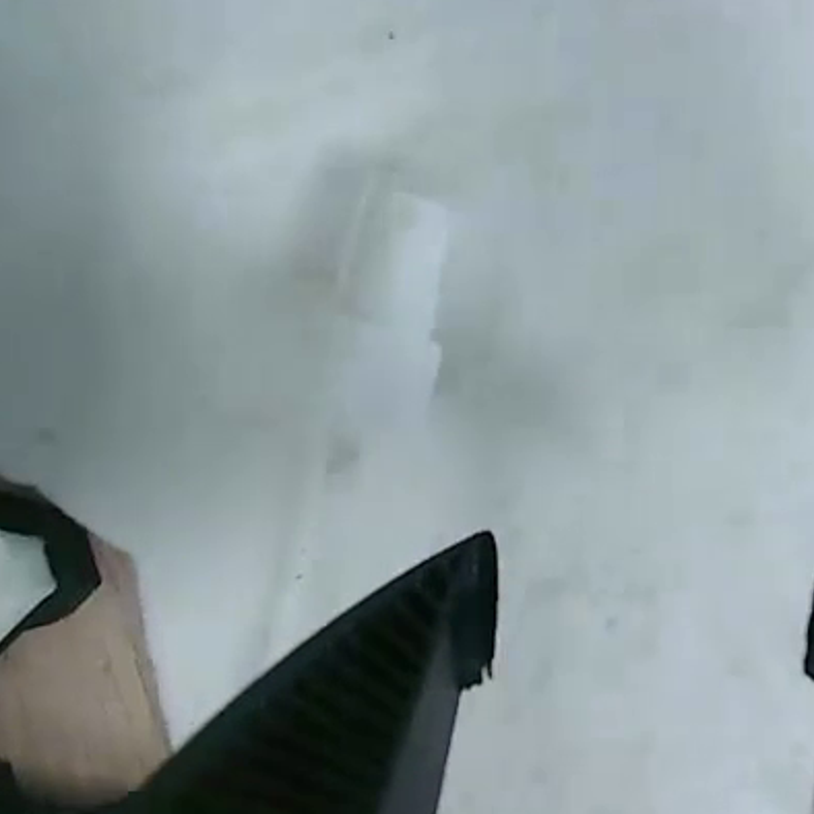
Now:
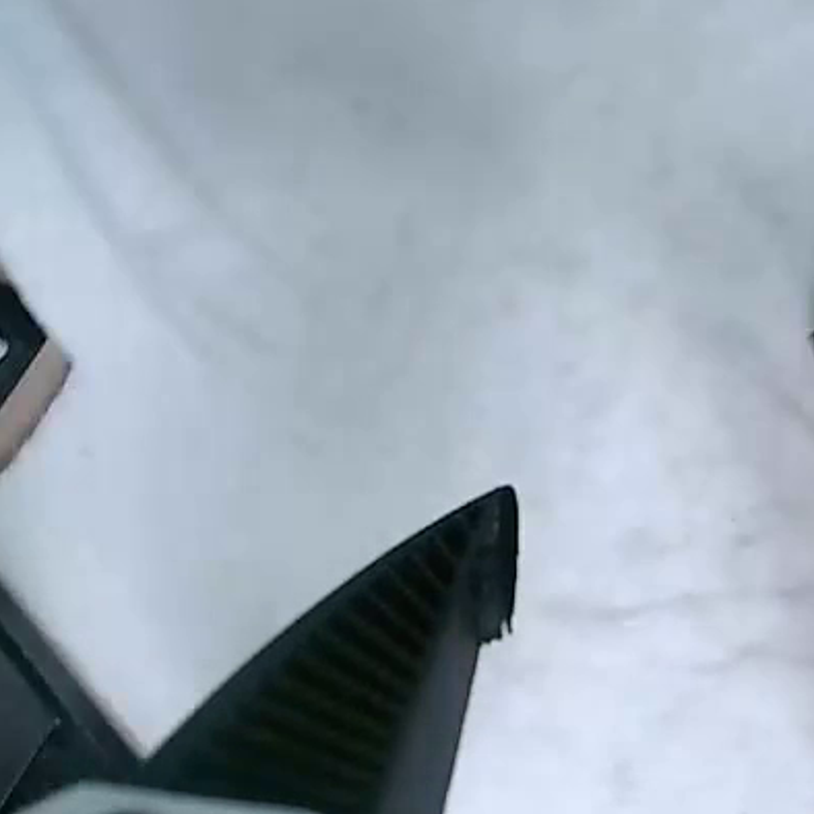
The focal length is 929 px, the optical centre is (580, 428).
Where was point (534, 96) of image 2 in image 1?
[801, 523]
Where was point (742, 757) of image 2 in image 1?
out of view
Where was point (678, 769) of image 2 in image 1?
out of view
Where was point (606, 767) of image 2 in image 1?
out of view
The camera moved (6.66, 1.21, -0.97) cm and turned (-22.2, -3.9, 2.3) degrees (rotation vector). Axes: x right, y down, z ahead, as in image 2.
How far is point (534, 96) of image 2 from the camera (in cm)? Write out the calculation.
In image 1: (801, 523)
Lens distortion: small
Without the rotation = (801, 523) rotated by (22.2, 3.9, -2.3) degrees = (876, 142)
Shift in x = 876 - 534 = 342 px
Pixels from centre = 876 - 580 = 296 px
Depth = (focal length · move right - pixels from centre · move ahead) / shift = (929 · 6.66 - 296 · (-0.97)) / 342 = (6187.14 - (-287.12)) / 342 = 6474.26 / 342 = 18.9 cm
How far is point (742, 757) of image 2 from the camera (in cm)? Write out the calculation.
In image 1: out of view, so can't triangulate
Depth by eye ≈ 26.2 cm
